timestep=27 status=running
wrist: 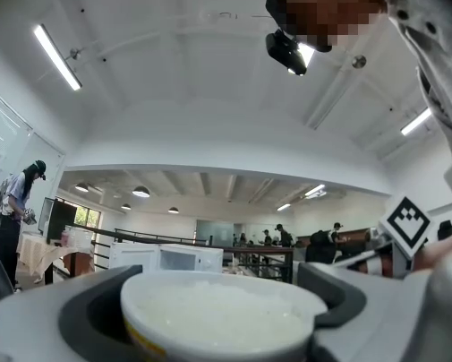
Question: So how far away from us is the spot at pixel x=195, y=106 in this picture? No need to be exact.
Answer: About 2.6 m

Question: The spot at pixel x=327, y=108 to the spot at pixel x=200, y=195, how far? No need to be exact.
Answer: About 5.7 m

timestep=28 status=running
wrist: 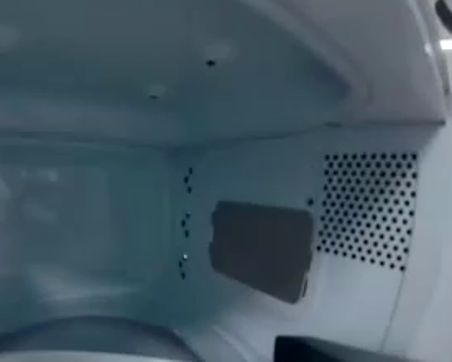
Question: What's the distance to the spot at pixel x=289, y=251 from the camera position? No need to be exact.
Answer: About 0.2 m

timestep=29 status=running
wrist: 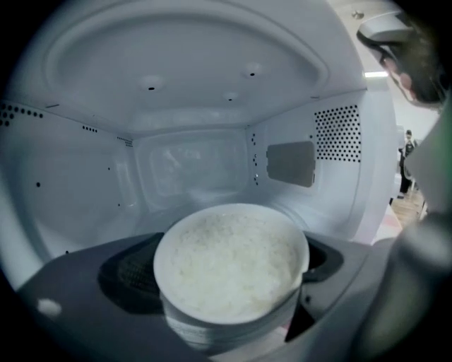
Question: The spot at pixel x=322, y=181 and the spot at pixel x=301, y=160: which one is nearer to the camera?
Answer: The spot at pixel x=322, y=181

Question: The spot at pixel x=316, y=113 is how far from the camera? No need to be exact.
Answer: About 0.1 m

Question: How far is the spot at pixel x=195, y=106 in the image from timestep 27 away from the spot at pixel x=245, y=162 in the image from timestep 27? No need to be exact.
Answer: About 1.6 m

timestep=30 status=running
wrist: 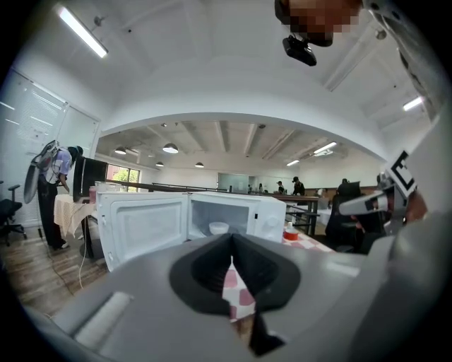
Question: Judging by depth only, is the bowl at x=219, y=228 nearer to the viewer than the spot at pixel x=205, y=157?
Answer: Yes

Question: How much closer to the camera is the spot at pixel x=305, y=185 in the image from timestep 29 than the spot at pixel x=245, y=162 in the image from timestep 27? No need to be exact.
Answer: 2.0 m

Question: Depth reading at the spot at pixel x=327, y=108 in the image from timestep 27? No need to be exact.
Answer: About 2.2 m

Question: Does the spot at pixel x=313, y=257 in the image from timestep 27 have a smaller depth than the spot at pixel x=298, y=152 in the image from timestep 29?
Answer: No

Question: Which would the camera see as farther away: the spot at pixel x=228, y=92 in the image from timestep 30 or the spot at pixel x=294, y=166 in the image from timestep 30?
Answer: The spot at pixel x=294, y=166 in the image from timestep 30

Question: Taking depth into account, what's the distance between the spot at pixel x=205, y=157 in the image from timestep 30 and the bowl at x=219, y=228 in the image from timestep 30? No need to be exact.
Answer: About 5.4 m

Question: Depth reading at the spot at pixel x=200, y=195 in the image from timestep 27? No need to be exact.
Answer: About 6.4 m

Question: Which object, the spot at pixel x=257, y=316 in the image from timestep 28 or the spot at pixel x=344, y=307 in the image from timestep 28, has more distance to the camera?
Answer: The spot at pixel x=257, y=316 in the image from timestep 28

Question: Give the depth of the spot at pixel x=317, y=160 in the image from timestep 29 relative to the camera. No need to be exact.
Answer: About 0.1 m

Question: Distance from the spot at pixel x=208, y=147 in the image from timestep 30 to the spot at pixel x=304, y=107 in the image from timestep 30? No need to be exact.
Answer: About 4.8 m

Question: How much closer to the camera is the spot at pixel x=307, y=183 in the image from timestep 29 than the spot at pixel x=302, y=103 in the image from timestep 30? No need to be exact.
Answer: 1.2 m

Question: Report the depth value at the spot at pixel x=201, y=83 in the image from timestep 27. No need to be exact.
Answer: About 2.3 m

